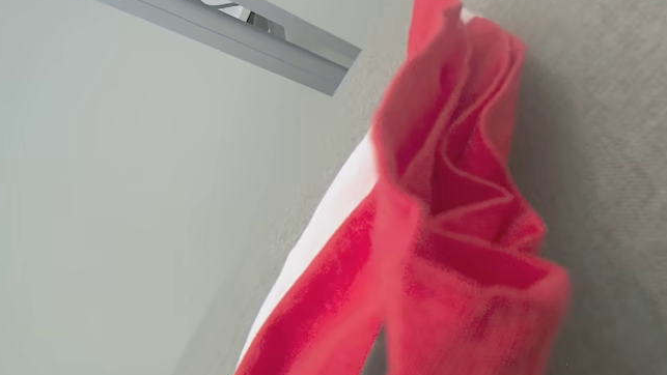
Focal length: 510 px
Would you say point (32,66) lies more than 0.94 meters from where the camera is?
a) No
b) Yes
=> a
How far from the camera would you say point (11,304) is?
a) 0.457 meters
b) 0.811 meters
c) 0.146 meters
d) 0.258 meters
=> b
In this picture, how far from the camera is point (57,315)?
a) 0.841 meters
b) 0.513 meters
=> a
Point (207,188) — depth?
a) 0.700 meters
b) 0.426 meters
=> a
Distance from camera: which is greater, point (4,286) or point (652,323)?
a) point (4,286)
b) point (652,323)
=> a
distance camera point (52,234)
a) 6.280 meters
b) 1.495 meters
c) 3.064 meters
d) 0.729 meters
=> d
